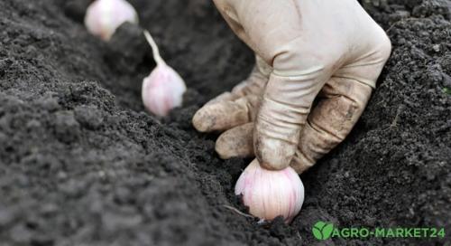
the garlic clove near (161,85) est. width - 2.7 centimeters
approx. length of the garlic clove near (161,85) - 5.4 centimeters
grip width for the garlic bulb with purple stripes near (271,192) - 3.5 centimeters
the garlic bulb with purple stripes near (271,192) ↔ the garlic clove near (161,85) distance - 12.6 centimeters
